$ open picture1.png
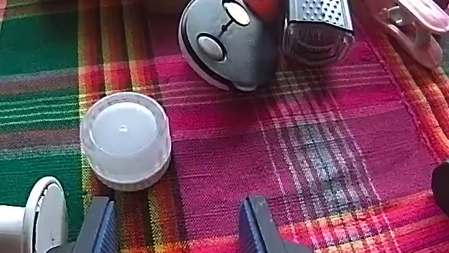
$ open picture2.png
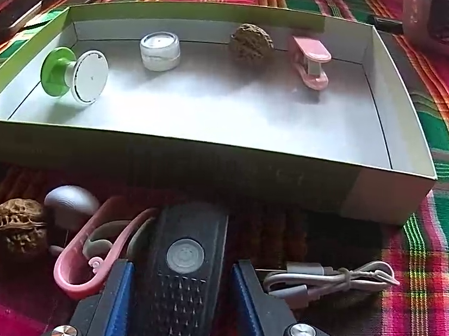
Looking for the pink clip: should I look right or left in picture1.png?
right
